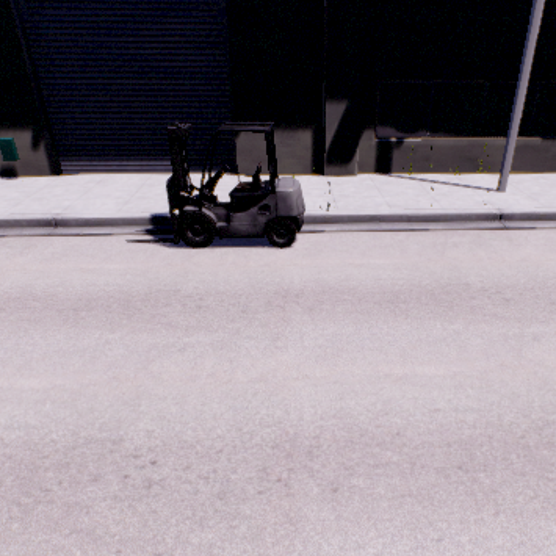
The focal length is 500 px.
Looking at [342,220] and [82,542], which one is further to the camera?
[342,220]

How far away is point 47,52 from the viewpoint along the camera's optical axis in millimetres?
14407

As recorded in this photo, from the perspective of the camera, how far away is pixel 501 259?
381 inches

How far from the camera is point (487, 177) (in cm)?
1468

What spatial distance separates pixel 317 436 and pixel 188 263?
17.8 feet

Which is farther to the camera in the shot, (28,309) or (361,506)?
(28,309)

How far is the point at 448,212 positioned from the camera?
11.6m

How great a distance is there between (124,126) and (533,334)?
12.3m

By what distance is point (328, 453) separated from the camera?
4.93m

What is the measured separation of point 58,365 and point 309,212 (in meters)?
6.73

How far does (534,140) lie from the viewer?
14.8 meters

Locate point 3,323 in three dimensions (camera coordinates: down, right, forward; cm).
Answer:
(75, -404, 780)

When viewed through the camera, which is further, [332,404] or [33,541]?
[332,404]

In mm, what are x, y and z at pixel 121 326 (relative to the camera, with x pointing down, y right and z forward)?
(778, -2285, 7597)

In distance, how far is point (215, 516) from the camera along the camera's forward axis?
4.26m

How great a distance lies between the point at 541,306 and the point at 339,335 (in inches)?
136

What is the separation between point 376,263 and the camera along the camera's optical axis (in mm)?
9594

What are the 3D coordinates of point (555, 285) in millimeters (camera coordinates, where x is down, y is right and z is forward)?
(167, 4868, 8485)

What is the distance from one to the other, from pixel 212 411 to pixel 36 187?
35.8 ft

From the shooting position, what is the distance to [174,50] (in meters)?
14.3

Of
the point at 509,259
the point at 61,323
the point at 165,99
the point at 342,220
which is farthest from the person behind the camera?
the point at 165,99

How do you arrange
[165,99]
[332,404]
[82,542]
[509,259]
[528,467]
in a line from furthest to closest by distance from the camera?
[165,99] → [509,259] → [332,404] → [528,467] → [82,542]

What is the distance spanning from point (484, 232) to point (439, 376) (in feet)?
19.9
